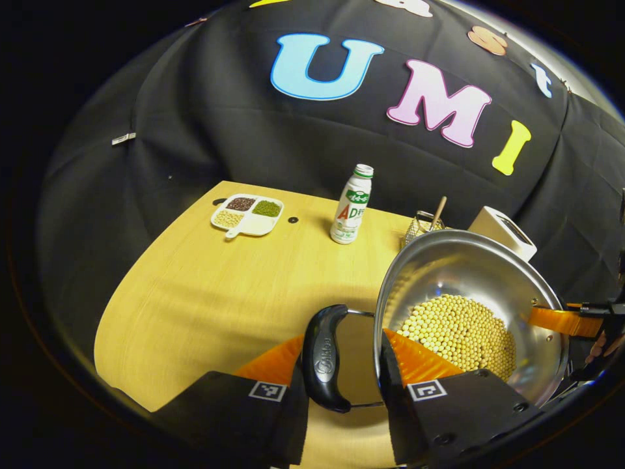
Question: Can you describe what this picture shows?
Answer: A gripper with orange fingers holds the black handle of a metal pan containing yellow beans, above a table with a bottle and a divided dish, in front of a black curtain with colourful letters.

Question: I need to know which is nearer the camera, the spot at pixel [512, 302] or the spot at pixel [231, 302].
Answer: spot at pixel [512, 302]

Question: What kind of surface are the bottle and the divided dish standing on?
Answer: A light wooden tabletop

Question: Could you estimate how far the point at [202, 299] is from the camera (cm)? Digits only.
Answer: 30.5

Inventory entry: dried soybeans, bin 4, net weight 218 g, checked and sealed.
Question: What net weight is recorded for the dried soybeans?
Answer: 218 g

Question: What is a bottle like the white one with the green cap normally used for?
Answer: Holding a drink

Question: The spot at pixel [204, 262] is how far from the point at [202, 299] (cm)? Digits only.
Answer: 9.4

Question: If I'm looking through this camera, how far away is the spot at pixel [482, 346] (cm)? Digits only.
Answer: 15.1

